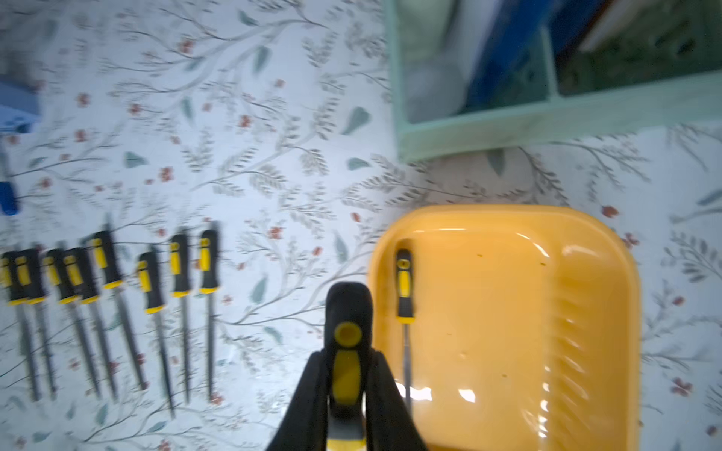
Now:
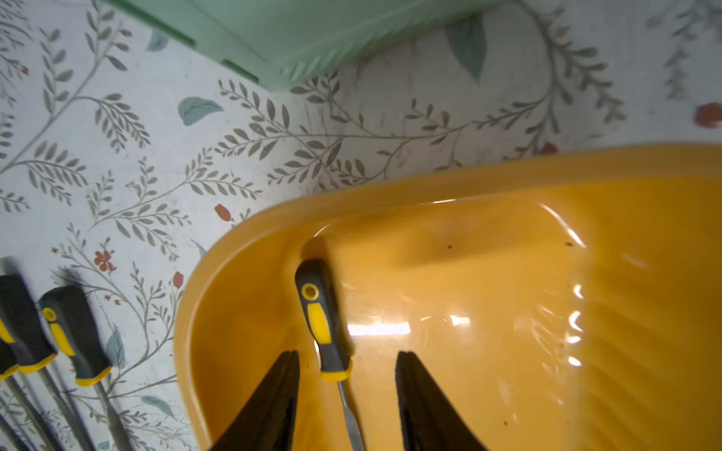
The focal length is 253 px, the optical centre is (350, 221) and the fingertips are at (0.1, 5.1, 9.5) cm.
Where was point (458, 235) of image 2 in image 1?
[485, 249]
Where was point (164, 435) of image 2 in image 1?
[269, 359]
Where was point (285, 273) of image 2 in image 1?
[389, 253]
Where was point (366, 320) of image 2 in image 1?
[426, 291]
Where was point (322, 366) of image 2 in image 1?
[399, 312]
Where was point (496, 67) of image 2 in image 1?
[509, 173]
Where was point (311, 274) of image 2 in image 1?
[407, 254]
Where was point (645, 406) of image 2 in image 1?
[581, 350]
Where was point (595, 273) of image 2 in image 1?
[555, 280]
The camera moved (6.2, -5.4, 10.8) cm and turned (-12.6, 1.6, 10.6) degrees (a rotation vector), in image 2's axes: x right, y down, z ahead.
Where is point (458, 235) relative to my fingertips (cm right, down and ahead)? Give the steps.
In image 1: (485, 249)
Lens distortion: small
With the camera's turn undone = (485, 249) rotated by (12.6, -1.6, -10.6) degrees = (475, 169)
Parallax in y = 169 - 235 = -66 px
Pixels from centre = 169 - 221 = -52 px
Depth = (focal length * move down - pixels from centre * move ahead) / parallax = (253 * (-5.4) - (-52) * 10.8) / (-66) = (-1366.2 - (-561.6)) / (-66) = -804.6 / (-66) = 12.2 cm
Right of the camera = (x - centre x) * depth / focal length = (458 - 350) * 12.2 / 253 = 5.2 cm
Down from the camera = (y - centre y) * depth / focal length = (235 - 221) * 12.2 / 253 = 0.7 cm
From the fingertips = (right, down, depth) - fingertips = (5.2, 0.7, 12.2) - (0.1, 5.1, 9.5) = (5.1, -4.4, 2.7) cm
If I closed now, would that point be between the fingertips? no
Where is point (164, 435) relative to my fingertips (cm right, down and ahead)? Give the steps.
In image 1: (269, 359)
Lens distortion: small
With the camera's turn undone = (269, 359) rotated by (12.6, -1.6, -10.6) degrees = (289, 306)
Parallax in y = 306 - 435 = -129 px
Pixels from centre = 306 - 221 = 85 px
Depth = (focal length * move down - pixels from centre * move ahead) / parallax = (253 * (-5.4) - 85 * 10.8) / (-129) = (-1366.2 - 918) / (-129) = -2284.2 / (-129) = 17.7 cm
Right of the camera ~ -13.0 cm
Down from the camera ~ 14.0 cm
From the fingertips = (right, down, depth) - fingertips = (-13.0, 14.0, 17.7) - (0.1, 5.1, 9.5) = (-13.1, 8.9, 8.2) cm
If I closed now, would that point be between the fingertips? no
